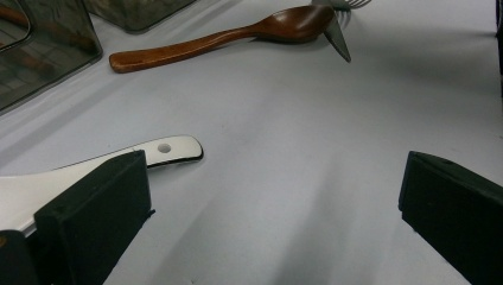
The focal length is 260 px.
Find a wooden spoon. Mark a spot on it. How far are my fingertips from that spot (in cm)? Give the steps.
Where the fingertips would meet: pixel (274, 157), depth ≈ 11.2 cm
Wooden spoon: pixel (294, 25), depth ≈ 20.7 cm
Forward = object depth − fingertip depth = 20.7 − 11.2 = 9.5 cm
Right of the fingertips ≈ 2.5 cm
Down from the fingertips ≈ -10.1 cm
Distance = √(forward² + right² + down²) = √(9.5² + 2.5² + (-10.1)²) = 14.1 cm
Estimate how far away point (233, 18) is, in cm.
23.1
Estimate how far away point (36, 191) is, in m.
0.110
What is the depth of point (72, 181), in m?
0.105
